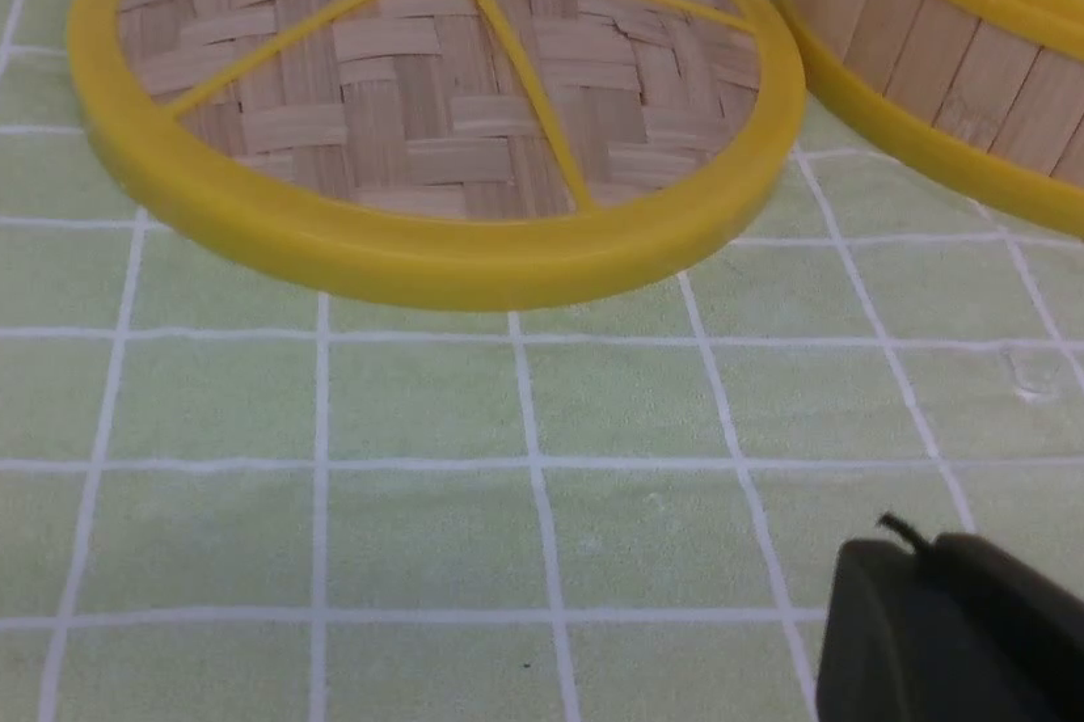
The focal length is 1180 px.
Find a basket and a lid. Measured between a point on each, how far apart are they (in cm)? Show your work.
Basket: at (1036, 104), depth ≈ 33.1 cm
Lid: at (438, 76), depth ≈ 32.2 cm
Offset across the image ≈ 16.6 cm
Depth offset = 33.1 - 32.2 = 0.9 cm
Distance = √(offset across the image² + depth offset²) = √(16.6² + 0.9²) = 16.6 cm
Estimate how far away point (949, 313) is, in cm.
31.7
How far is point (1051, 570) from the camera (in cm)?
26.1
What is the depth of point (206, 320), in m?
0.287
